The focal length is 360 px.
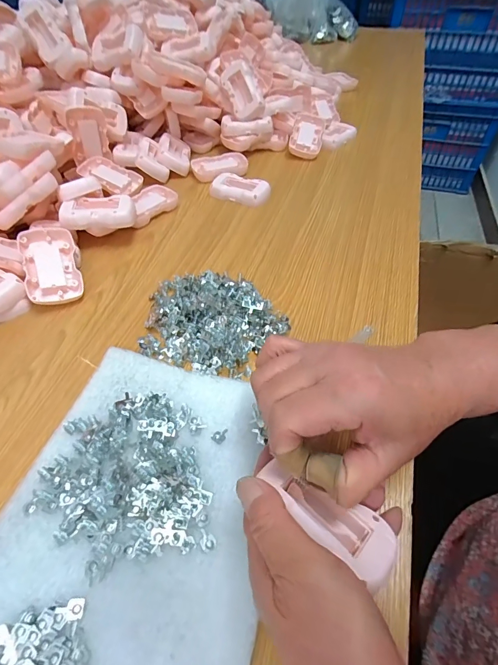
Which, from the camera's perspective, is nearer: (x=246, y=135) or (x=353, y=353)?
(x=353, y=353)

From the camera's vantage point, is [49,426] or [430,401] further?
[49,426]

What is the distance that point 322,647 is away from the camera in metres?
0.142

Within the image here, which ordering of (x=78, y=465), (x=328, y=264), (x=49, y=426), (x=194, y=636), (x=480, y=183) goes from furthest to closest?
1. (x=480, y=183)
2. (x=328, y=264)
3. (x=49, y=426)
4. (x=78, y=465)
5. (x=194, y=636)

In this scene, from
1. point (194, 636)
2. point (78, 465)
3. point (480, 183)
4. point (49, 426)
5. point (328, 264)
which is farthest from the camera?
point (480, 183)

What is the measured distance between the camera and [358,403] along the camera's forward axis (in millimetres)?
185

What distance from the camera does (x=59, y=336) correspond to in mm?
367

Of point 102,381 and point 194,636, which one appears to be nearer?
point 194,636

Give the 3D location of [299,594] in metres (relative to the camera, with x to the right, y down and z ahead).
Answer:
(0.022, 0.112, 0.152)

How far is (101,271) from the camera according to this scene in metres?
0.430

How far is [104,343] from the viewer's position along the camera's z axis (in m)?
0.358

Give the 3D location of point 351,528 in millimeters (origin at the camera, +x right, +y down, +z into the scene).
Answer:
(62, 119, 216)

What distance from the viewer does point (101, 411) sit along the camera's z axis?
0.298 m

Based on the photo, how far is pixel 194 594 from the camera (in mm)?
217

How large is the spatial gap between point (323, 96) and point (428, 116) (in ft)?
3.916

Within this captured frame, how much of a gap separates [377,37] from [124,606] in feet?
4.840

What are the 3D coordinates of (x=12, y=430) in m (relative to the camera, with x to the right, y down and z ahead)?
(-0.199, 0.083, 0.300)

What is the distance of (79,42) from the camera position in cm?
56.0

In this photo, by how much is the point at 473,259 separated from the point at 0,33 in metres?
1.104

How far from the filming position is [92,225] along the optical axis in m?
0.436

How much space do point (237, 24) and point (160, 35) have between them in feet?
0.727

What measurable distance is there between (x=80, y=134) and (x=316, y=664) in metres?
0.639

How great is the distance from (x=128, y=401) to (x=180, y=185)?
39.5 cm
